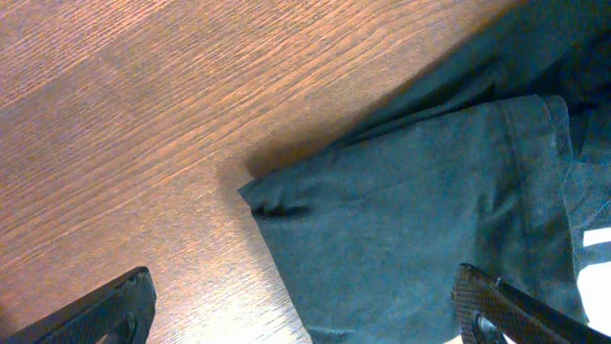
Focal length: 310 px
How far forward must the end effector still travel before its fingertips come level with the dark cloth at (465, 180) in inches? No need to be exact. Number only. Answer: 5
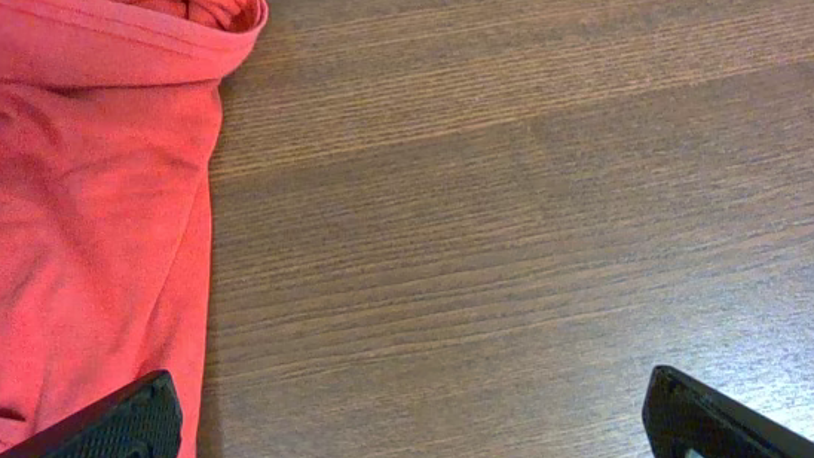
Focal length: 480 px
How far forward must the end effector still travel before its fingertips come level with the cloth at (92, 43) in inches? No need to be exact. Number only. Answer: 6
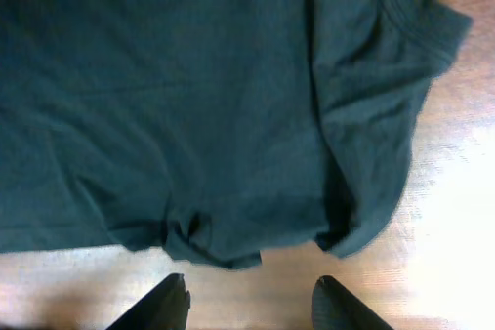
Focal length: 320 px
How far forward must the end effector still travel before its fingertips come level with the dark cloth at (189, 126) in inches? No need to be exact. Number only. Answer: 8
